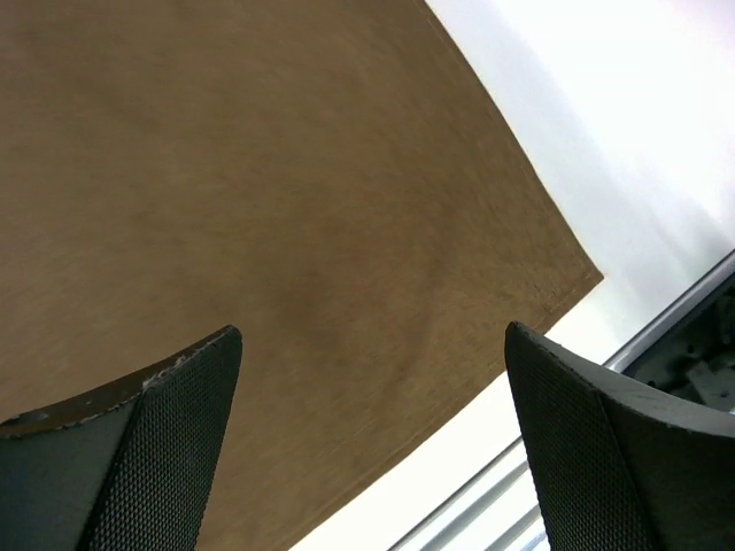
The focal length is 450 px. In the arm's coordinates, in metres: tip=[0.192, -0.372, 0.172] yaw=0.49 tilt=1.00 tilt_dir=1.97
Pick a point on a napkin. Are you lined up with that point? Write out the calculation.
Napkin: pixel (265, 195)
Where the gripper would land if lowered straight down: (340, 331)
Error right in the picture ~ -0.050 m
Error up in the picture ~ 0.089 m
Picture right, in the arm's axes = (cos(yaw), sin(yaw)) = (cos(0.49), sin(0.49)) = (0.882, 0.471)
Picture up, in the arm's axes = (-sin(yaw), cos(yaw)) = (-0.471, 0.882)
Move = error right * picture right + error up * picture up = -0.050 * (0.882, 0.471) + 0.089 * (-0.471, 0.882) = (-0.086, 0.055) m
Target = tip + move = (0.192, -0.372) + (-0.086, 0.055) = (0.106, -0.317) m
Distance to move = sqrt((-0.086)**2 + 0.055**2) = 0.102 m
Lined up (within 0.02 m)? 0.102 >= 0.02, so no
